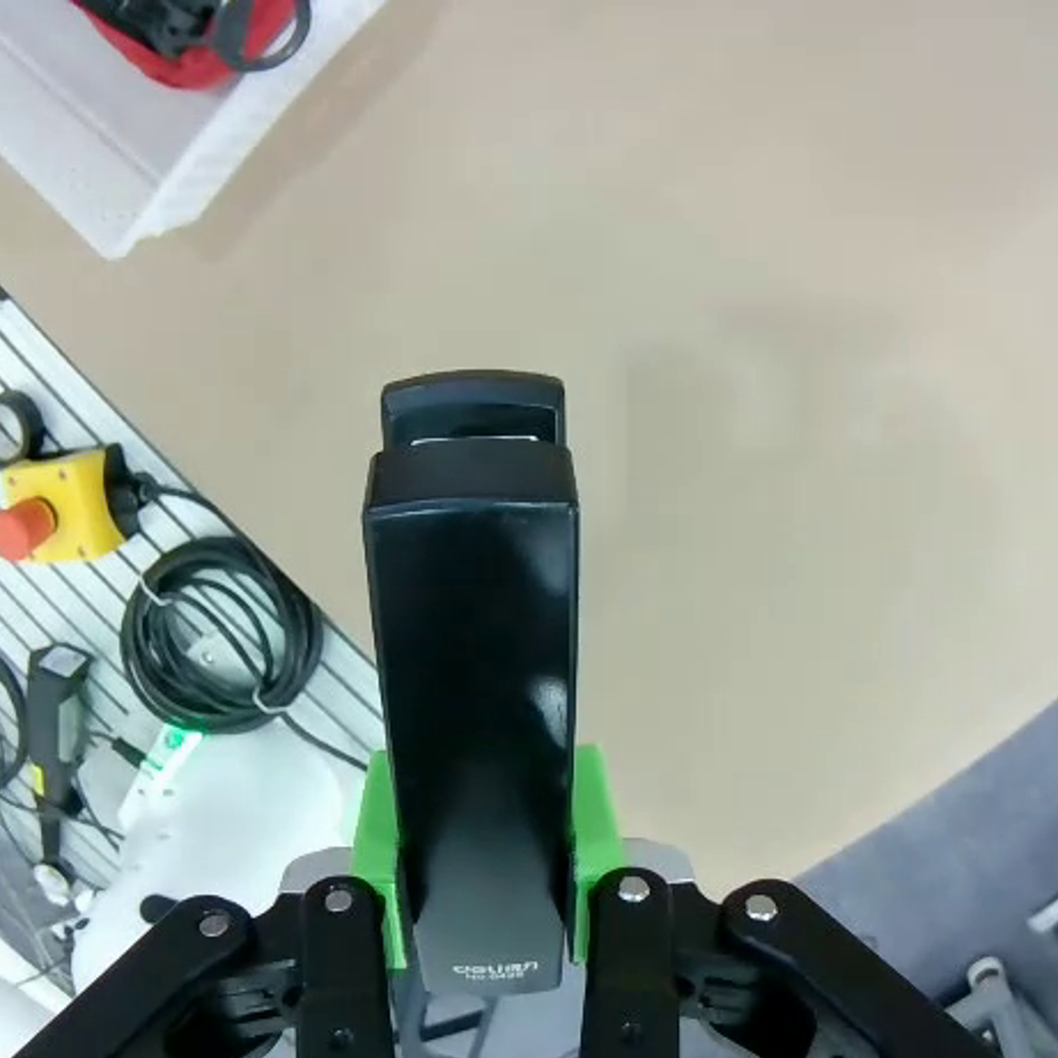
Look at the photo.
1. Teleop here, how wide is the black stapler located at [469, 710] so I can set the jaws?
2.5 cm
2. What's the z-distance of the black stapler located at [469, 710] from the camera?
10.7 cm
